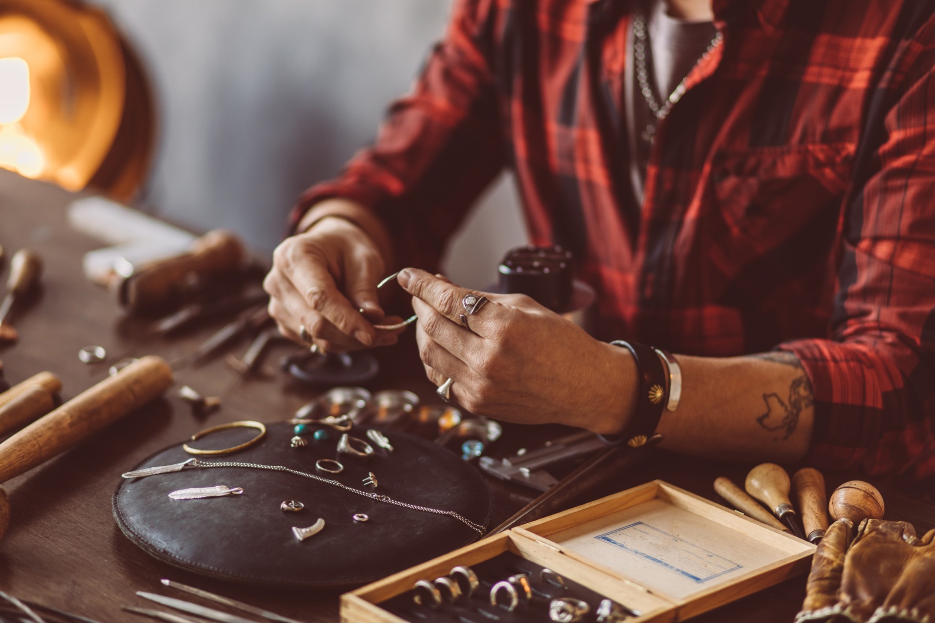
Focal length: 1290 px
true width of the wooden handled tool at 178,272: 31 mm.
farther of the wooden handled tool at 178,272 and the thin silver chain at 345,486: The wooden handled tool.
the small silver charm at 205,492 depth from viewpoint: 797 mm.
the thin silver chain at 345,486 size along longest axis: 178 mm.
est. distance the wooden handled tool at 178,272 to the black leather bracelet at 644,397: 531 mm.
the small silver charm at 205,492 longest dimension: 45 mm.
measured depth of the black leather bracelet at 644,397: 860 mm.
